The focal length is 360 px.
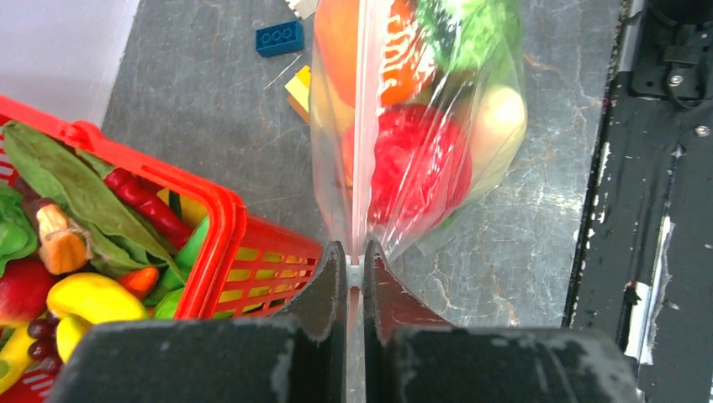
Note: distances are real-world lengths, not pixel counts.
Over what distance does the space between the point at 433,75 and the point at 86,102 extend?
0.645m

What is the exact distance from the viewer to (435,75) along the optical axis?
0.155 meters

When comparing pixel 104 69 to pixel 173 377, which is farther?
pixel 104 69

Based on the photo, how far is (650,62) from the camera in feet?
1.187

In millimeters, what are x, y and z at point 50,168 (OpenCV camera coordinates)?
(-286, -31, 330)

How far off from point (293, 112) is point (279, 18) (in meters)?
0.148

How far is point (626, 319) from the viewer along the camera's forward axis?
1.116ft

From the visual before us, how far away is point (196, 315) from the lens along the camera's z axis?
212 mm

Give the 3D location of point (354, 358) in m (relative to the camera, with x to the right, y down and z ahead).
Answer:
(-0.002, 0.042, 0.098)

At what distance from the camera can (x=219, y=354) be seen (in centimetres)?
3.1

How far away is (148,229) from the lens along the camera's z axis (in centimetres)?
33.4

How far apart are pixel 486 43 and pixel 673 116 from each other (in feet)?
1.046

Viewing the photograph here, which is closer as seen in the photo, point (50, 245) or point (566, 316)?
point (50, 245)

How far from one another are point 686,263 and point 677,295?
1.24 inches

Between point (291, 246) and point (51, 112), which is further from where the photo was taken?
point (51, 112)

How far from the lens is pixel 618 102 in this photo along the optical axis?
0.371 metres

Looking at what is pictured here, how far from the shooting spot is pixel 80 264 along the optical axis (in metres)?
0.323

